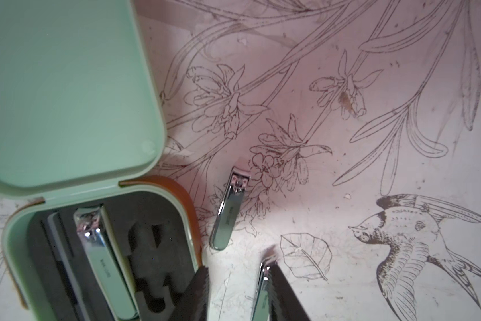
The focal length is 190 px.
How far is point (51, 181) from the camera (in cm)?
12.1
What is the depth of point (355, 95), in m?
0.12
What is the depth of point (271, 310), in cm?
8.8
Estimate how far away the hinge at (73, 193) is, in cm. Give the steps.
True size ≈ 4.3 cm
Edge pixels: (44, 199), (118, 186)
Apparent size = √((118 − 44)² + (199 − 186)²) = 75 px
Depth = focal length × true size / apparent size = 190 × 4.3 / 75 = 10.9 cm
